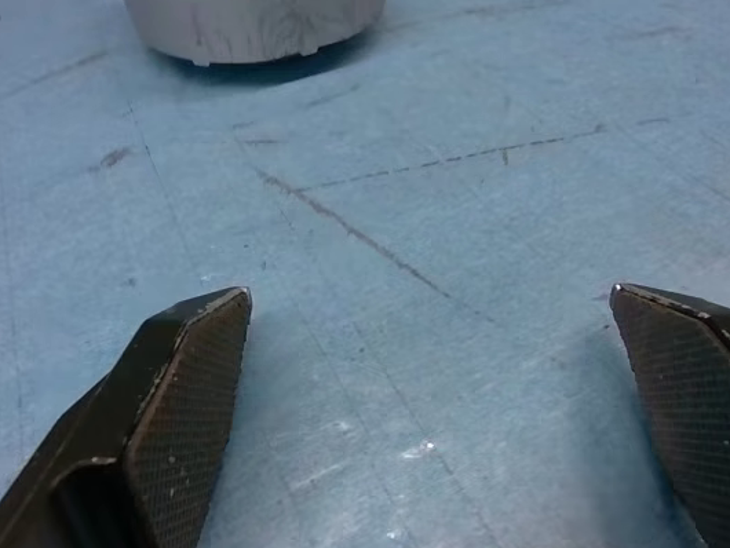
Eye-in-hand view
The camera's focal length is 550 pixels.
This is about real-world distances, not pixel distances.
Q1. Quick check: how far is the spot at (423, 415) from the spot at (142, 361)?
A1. Somewhere around 5.1 cm.

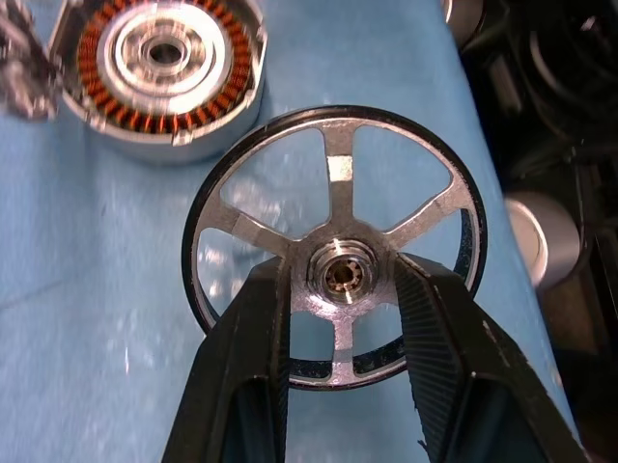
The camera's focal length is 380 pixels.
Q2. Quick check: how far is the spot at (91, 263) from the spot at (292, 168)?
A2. Somewhere around 10.4 cm.

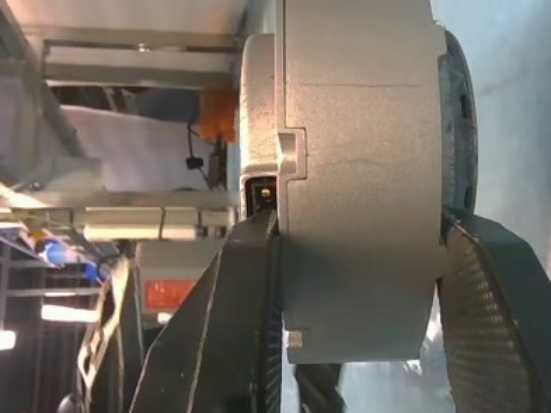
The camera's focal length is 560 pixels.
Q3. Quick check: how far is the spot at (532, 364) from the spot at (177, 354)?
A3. Somewhere around 4.1 cm.

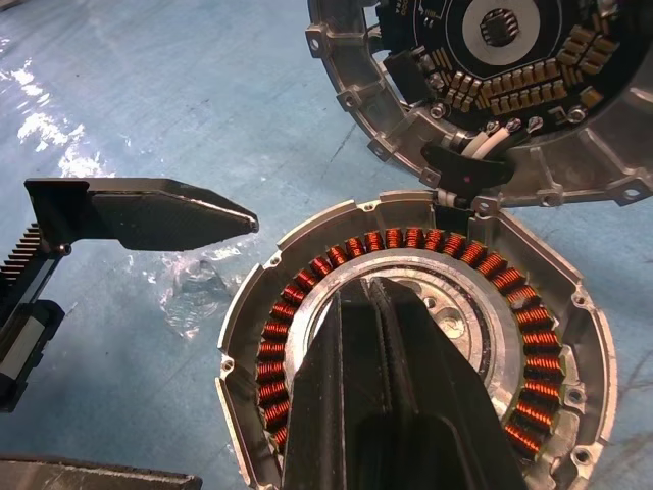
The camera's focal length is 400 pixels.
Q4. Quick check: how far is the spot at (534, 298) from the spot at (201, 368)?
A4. Somewhere around 11.3 cm.

